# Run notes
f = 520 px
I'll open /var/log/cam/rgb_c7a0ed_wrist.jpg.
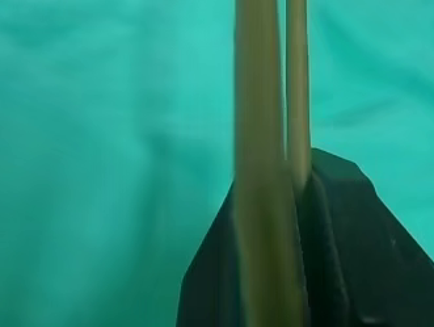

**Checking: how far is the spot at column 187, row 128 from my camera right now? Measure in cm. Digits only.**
16.4

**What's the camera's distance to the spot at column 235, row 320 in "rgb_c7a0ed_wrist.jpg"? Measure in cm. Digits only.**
6.3

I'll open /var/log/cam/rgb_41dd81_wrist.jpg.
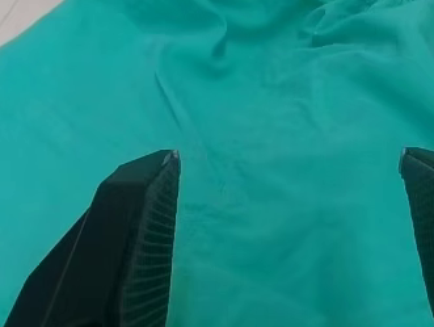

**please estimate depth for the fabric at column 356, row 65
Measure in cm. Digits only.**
23.3

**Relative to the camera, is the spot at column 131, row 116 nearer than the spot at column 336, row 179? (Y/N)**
N

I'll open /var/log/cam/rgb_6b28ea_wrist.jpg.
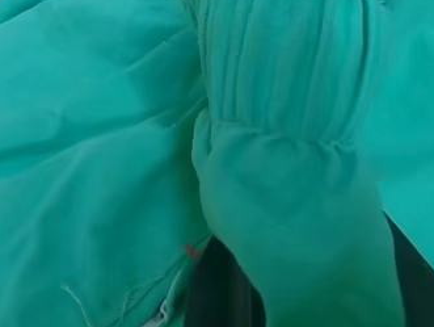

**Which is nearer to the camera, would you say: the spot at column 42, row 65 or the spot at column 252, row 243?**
spot at column 252, row 243

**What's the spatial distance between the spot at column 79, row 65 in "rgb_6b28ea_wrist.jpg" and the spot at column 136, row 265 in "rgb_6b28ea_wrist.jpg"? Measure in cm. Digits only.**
6.1

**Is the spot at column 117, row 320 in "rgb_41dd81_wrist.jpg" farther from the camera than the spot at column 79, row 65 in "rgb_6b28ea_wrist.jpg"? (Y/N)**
N

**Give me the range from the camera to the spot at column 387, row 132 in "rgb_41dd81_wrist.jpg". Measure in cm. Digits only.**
21.5

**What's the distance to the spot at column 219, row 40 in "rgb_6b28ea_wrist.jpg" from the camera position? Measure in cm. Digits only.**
6.3

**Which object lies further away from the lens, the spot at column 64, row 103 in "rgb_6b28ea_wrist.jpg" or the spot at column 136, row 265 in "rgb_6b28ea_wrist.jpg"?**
spot at column 64, row 103 in "rgb_6b28ea_wrist.jpg"

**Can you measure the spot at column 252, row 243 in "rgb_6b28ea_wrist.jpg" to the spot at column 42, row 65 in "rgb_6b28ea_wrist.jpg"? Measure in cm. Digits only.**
10.0

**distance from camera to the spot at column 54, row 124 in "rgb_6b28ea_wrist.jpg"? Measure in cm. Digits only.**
12.6

